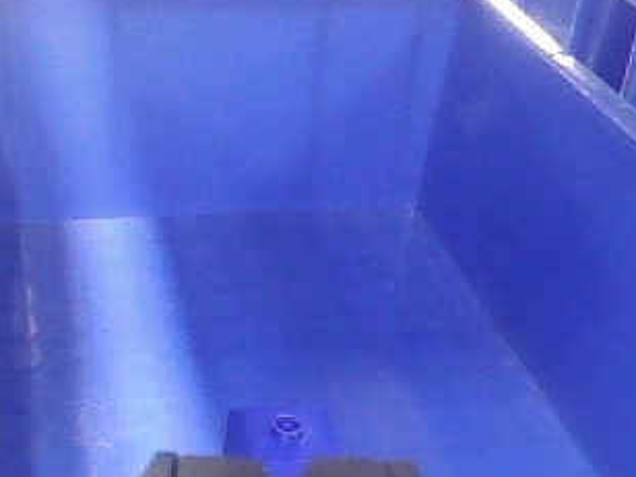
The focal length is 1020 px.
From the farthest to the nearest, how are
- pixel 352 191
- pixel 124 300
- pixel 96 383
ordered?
1. pixel 352 191
2. pixel 124 300
3. pixel 96 383

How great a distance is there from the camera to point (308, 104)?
2.292 feet

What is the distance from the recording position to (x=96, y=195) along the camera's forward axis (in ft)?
2.260

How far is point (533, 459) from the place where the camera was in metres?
0.546

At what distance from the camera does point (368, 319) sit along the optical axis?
644 mm

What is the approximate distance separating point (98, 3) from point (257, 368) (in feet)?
0.793

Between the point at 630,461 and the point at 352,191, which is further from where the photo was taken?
the point at 352,191

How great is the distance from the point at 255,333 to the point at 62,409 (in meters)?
0.129

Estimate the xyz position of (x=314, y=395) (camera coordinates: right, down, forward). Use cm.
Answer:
(-0.2, 8.9, 57.7)

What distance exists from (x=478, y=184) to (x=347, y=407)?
184mm

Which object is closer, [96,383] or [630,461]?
[630,461]

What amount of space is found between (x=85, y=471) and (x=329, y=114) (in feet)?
1.015

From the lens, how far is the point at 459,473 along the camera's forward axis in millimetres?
533

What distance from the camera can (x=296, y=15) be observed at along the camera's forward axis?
665mm

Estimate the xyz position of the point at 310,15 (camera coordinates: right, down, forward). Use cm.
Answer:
(-0.5, -14.3, 66.8)

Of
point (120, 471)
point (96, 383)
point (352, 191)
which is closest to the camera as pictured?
point (120, 471)

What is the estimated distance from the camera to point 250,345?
609 millimetres

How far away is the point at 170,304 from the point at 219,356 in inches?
2.26

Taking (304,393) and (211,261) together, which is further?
(211,261)

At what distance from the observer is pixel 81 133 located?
0.663 meters

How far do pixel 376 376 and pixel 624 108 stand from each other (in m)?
0.198

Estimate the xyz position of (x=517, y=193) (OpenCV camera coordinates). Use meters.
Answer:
(0.118, -0.027, 0.622)

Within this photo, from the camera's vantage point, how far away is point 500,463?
54.1 cm
